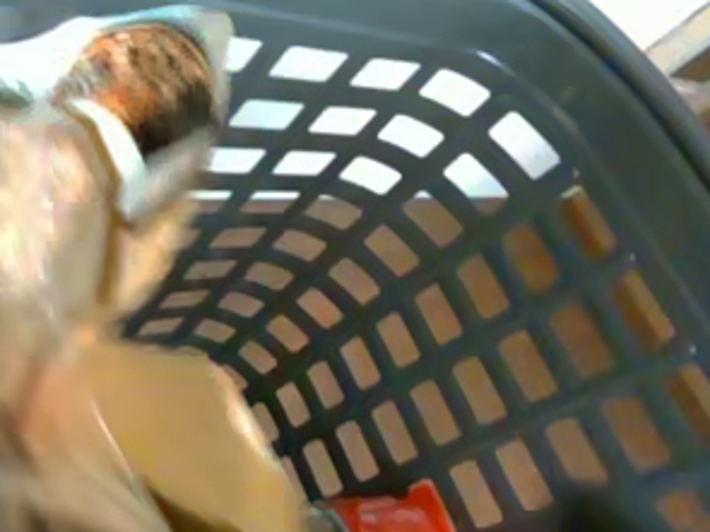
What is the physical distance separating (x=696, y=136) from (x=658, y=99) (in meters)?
0.017

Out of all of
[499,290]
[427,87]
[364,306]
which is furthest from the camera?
[364,306]

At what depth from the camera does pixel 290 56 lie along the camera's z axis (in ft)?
0.746

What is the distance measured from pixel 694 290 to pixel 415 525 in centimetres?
12.8

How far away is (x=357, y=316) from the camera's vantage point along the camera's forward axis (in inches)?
13.99

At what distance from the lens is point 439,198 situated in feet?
1.052

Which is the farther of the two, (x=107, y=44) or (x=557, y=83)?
(x=557, y=83)

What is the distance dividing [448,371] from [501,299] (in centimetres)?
3.8

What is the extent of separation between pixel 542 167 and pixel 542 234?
25 millimetres

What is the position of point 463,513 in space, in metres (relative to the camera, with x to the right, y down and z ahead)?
(0.041, 0.098, 0.325)

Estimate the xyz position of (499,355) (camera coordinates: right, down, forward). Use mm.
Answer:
(54, 34, 318)

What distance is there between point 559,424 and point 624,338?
41 mm

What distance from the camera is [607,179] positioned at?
0.289 meters

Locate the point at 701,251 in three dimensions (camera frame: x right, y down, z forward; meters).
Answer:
(0.109, -0.005, 0.276)

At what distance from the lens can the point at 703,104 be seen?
787mm

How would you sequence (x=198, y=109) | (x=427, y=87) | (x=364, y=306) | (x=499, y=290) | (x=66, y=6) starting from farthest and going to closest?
(x=364, y=306) → (x=499, y=290) → (x=427, y=87) → (x=198, y=109) → (x=66, y=6)

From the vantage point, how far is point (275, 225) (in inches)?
12.61

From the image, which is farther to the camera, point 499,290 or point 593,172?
point 499,290

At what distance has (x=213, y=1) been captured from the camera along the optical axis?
7.46 inches

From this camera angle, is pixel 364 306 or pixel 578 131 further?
pixel 364 306

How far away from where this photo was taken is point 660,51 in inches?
24.98

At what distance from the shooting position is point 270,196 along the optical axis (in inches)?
11.75

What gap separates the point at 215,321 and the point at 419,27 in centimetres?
18.1
